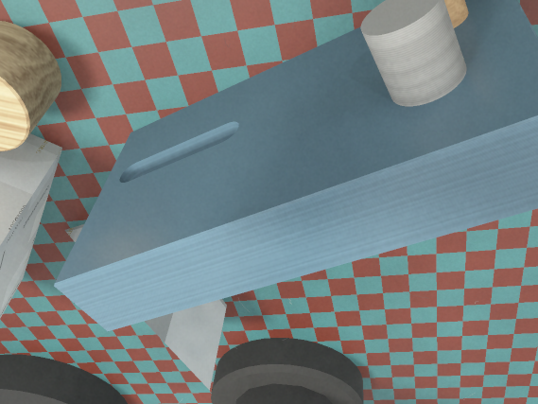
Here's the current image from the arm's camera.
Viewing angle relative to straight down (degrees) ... 42
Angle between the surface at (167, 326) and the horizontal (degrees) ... 90
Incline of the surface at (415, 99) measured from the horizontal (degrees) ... 21
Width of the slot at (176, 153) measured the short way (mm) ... 11
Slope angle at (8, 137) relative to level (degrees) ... 0
